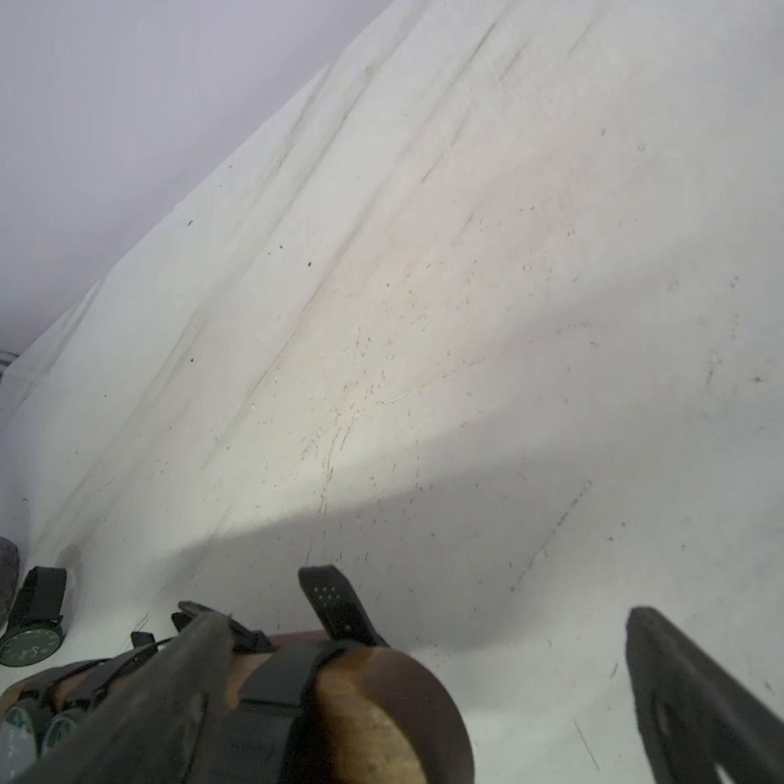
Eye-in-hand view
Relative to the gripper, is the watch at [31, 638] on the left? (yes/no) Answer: yes
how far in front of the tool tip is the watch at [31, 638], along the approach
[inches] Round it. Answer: 6
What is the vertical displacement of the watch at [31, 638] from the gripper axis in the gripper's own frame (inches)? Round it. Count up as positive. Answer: -9
